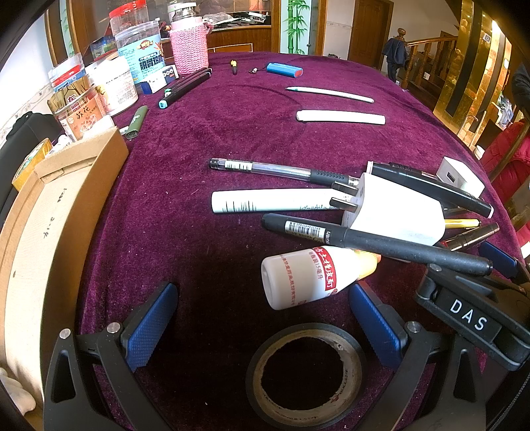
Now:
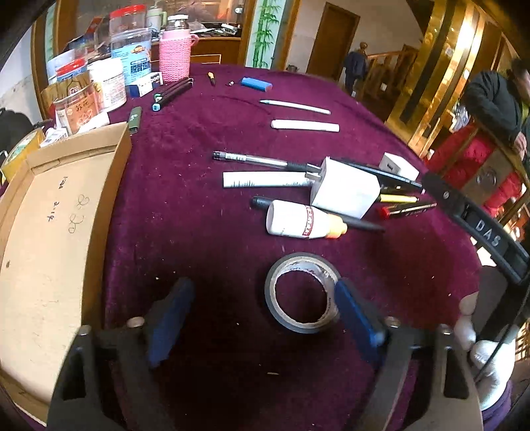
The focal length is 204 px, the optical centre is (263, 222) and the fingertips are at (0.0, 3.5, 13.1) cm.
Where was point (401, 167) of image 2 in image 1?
[466, 179]
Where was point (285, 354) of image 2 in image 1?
out of view
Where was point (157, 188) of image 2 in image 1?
[139, 210]
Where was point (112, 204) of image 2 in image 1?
[92, 227]
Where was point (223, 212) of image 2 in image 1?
[209, 251]
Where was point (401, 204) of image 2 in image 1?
[462, 234]
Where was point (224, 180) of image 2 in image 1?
[212, 203]
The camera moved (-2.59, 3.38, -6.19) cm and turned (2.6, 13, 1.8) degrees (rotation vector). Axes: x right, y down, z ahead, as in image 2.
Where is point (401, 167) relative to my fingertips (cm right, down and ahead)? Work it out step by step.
Same point in image 1: (466, 179)
Lens distortion: significant, but it mostly cancels in the depth
Without the rotation = (466, 179) rotated by (-2.6, -13, -1.8) degrees = (388, 190)
Shift in y = 190 - 167 = 23 px
Pixels from centre = 190 - 222 = -32 px
Depth = (focal length * move down - pixels from centre * move ahead) / shift = (204 * 3.38 - (-32) * (-6.19)) / 23 = (689.52 - 198.08) / 23 = 491.44 / 23 = 21.4 cm
Right of the camera ~ 18.0 cm
Down from the camera ~ -7.1 cm
From the fingertips = (right, down, depth) - fingertips = (18.0, -7.1, 21.4) - (0.0, 3.5, 13.1) = (18.0, -10.6, 8.3) cm
Between the fingers? no
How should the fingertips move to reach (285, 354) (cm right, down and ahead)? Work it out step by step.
Same point in image 1: out of view, so can't triangulate
Estimated depth ~ 11.4 cm
Right of the camera ~ 1.5 cm
Down from the camera ~ 8.7 cm
From the fingertips = (right, down, depth) - fingertips = (1.5, 8.7, 11.4) - (0.0, 3.5, 13.1) = (1.5, 5.2, -1.7) cm
Between the fingers? no
